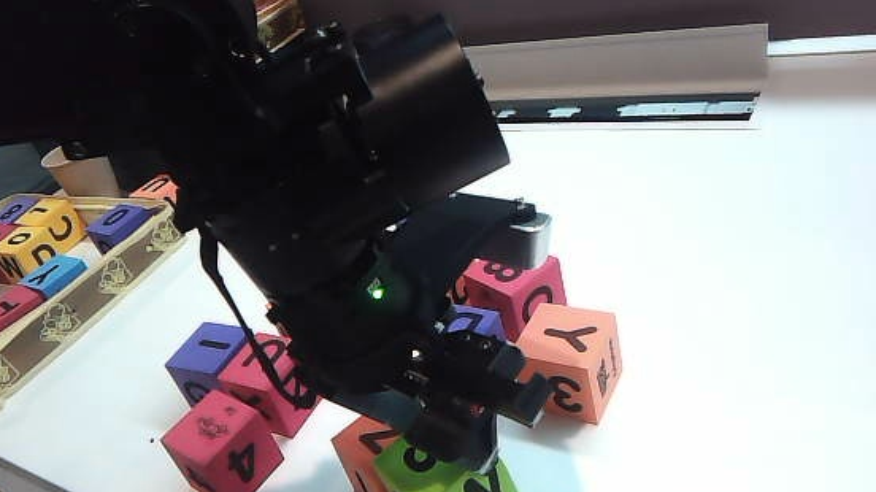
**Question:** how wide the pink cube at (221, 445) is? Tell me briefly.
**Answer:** Close to 6.9 centimetres.

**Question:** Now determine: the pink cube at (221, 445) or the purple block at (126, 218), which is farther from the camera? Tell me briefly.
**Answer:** The purple block is deeper.

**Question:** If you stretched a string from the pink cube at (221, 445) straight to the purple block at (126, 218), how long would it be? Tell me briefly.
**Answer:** Close to 40.6 centimetres.

